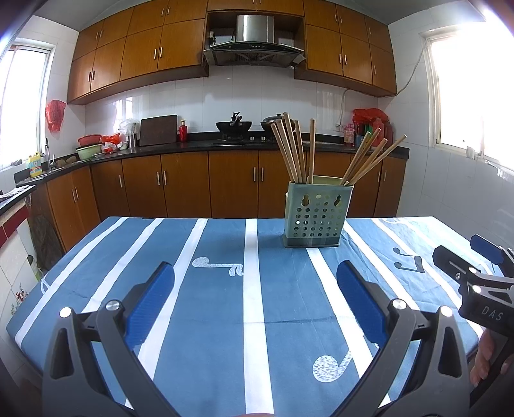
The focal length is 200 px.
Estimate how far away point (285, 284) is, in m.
0.312
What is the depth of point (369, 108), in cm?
188.8
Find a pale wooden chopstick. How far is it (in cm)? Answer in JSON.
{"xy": [370, 159], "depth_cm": 32.1}
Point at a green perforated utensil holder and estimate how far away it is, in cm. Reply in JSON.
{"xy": [316, 209], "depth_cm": 38.2}
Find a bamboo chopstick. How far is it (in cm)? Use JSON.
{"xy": [295, 155], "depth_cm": 31.6}
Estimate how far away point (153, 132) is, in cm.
172.1
